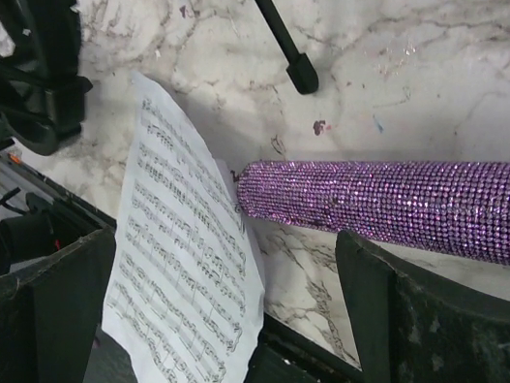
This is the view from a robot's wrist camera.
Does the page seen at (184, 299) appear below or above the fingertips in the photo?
below
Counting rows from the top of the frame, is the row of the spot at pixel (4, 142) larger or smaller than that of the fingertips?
smaller
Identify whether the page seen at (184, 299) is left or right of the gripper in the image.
left
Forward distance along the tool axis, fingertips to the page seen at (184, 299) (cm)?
around 6.6 cm
